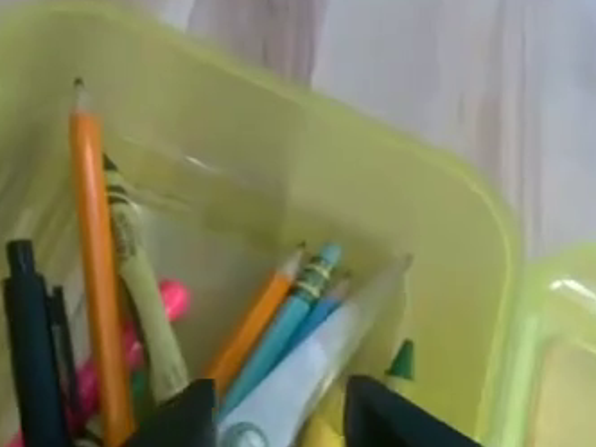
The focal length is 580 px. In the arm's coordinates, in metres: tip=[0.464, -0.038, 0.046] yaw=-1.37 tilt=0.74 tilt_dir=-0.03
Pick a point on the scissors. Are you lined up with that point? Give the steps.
Scissors: at (288, 403)
Where the gripper would land if it went straight down: (244, 424)
Offset right in the image ≈ 0.012 m
Offset up in the image ≈ 0.006 m
Image right, in the arm's axes = (cos(yaw), sin(yaw)) = (cos(-1.37), sin(-1.37)) = (0.199, -0.980)
Image up, in the arm's axes = (-sin(yaw), cos(yaw)) = (0.980, 0.199)
Move = offset right * image right + offset up * image up = 0.012 * (0.199, -0.980) + 0.006 * (0.980, 0.199) = (0.008, -0.011) m
Target = tip + move = (0.464, -0.038) + (0.008, -0.011) = (0.472, -0.049) m
Length of the move = sqrt(0.008^2 + (-0.011)^2) = 0.014 m
Lined up (within 0.02 m)? 0.014 < 0.02, so yes
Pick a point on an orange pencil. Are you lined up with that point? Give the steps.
Orange pencil: at (97, 262)
Where the gripper would land if it went straight down: (244, 424)
Offset right in the image ≈ -0.036 m
Offset up in the image ≈ 0.034 m
Image right, in the arm's axes = (cos(yaw), sin(yaw)) = (cos(-1.37), sin(-1.37)) = (0.199, -0.980)
Image up, in the arm's axes = (-sin(yaw), cos(yaw)) = (0.980, 0.199)
Move = offset right * image right + offset up * image up = -0.036 * (0.199, -0.980) + 0.034 * (0.980, 0.199) = (0.026, 0.042) m
Target = tip + move = (0.464, -0.038) + (0.026, 0.042) = (0.490, 0.004) m
Length of the move = sqrt(0.026^2 + 0.042^2) = 0.049 m
Lined up (within 0.02 m)? 0.049 >= 0.02, so no
